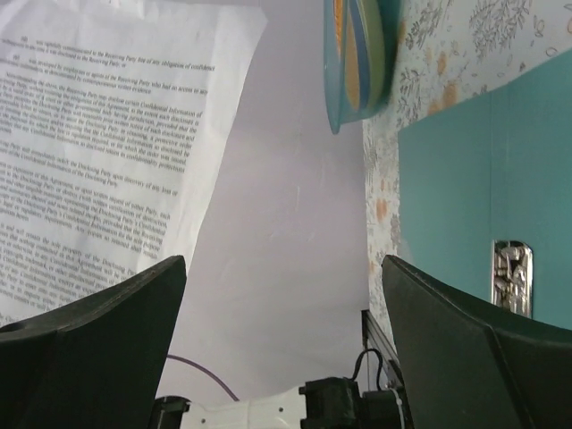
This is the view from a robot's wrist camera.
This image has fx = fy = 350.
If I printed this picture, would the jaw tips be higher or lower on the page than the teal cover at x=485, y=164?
lower
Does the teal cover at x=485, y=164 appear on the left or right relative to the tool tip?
right
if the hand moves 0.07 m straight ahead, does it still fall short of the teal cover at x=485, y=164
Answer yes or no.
yes
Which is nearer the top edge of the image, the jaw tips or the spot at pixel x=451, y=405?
the jaw tips
